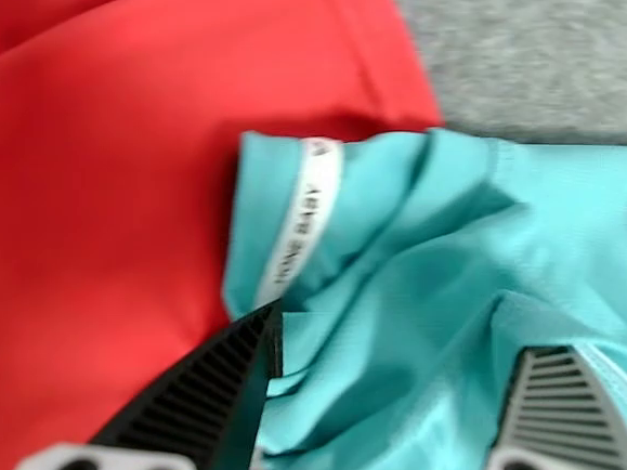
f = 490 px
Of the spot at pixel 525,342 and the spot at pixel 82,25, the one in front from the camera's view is the spot at pixel 525,342.
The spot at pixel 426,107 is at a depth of 15.6 cm.
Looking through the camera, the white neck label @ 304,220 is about 13.8 cm away.
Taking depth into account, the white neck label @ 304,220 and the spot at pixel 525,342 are 6.3 cm apart.
